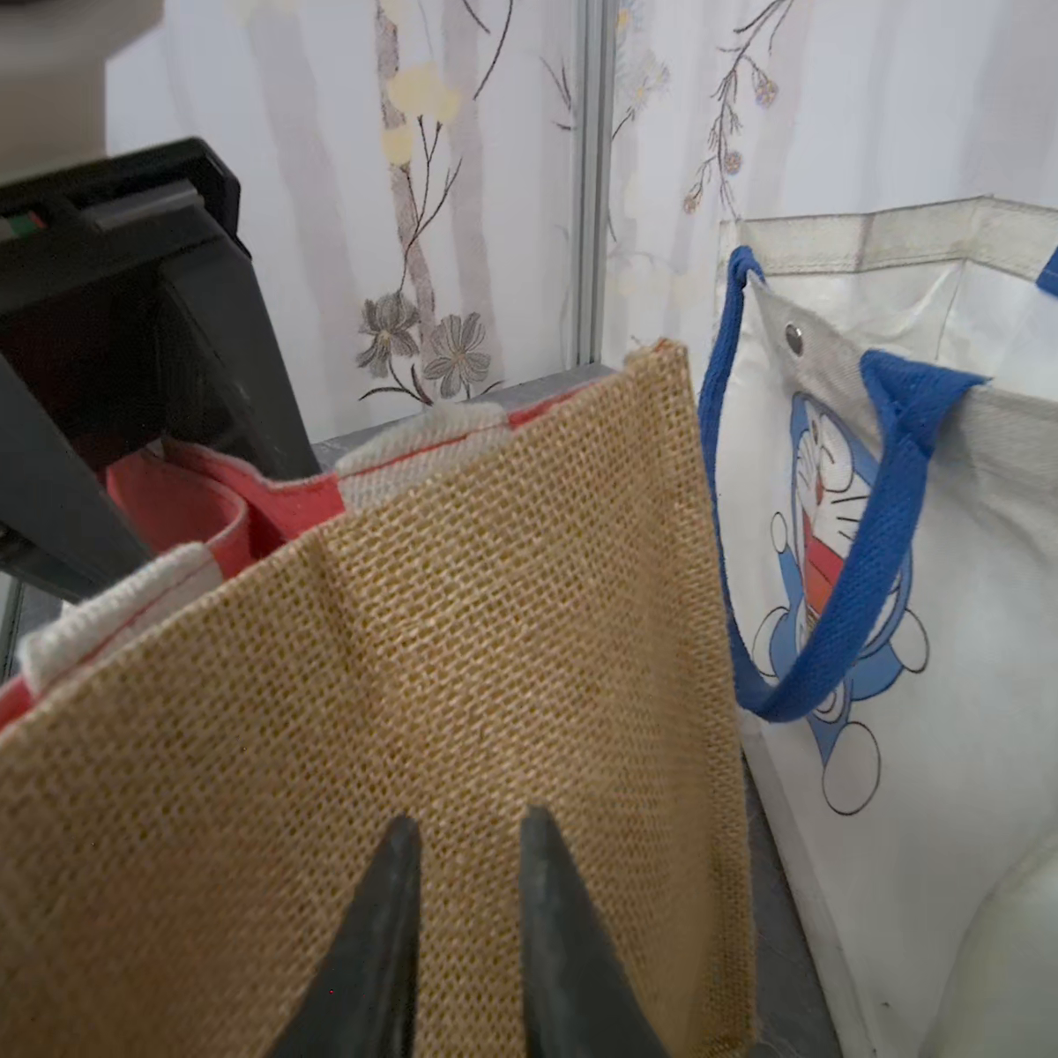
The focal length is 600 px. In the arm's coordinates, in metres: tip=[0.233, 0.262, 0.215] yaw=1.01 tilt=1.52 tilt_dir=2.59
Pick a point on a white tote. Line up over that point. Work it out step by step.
White tote: pixel (1009, 494)
Going straight down, the gripper lands at: (472, 924)
Offset right in the picture: about 0.147 m
Offset up in the picture: about 0.085 m
Picture right, in the arm's axes = (cos(yaw), sin(yaw)) = (cos(1.01), sin(1.01)) = (0.532, 0.847)
Picture up, in the arm's axes = (-sin(yaw), cos(yaw)) = (-0.847, 0.532)
Move = offset right * picture right + offset up * picture up = 0.147 * (0.532, 0.847) + 0.085 * (-0.847, 0.532) = (0.006, 0.170) m
Goal = tip + move = (0.233, 0.262) + (0.006, 0.170) = (0.239, 0.432) m
Distance to move = sqrt(0.006^2 + 0.170^2) = 0.170 m
Already lined up (within 0.02 m)? 0.170 >= 0.02, so no
